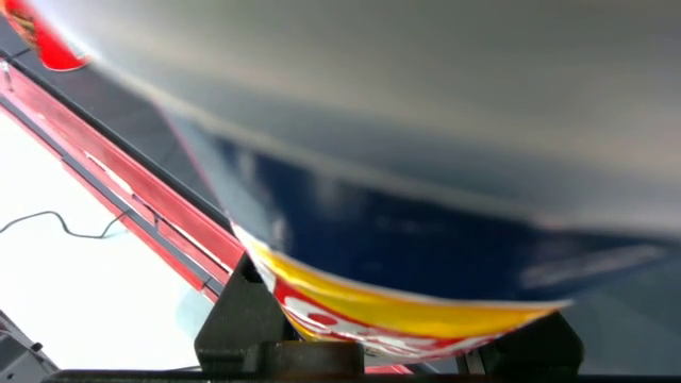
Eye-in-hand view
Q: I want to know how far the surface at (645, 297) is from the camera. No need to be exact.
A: Approx. 10 inches.
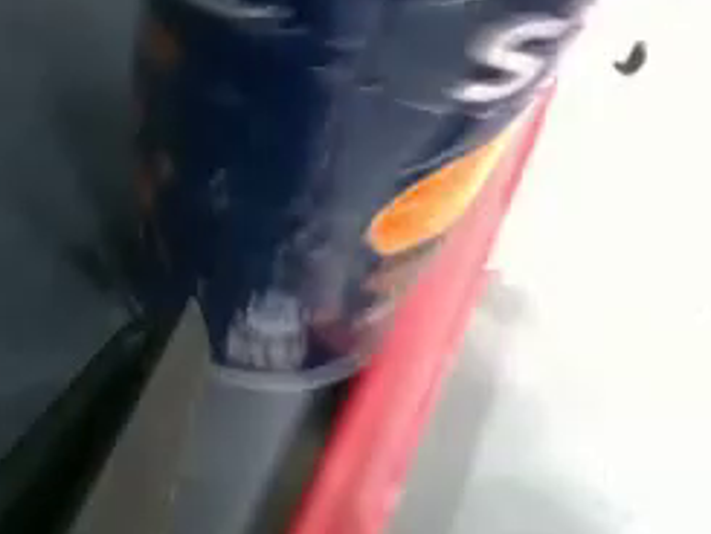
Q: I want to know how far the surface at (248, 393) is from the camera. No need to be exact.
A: Approx. 8 inches.
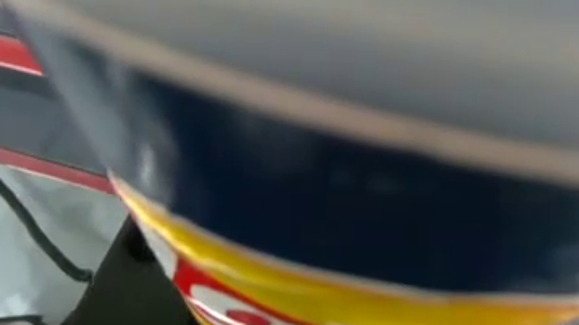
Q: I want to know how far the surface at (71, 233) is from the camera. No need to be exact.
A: Approx. 42 inches.
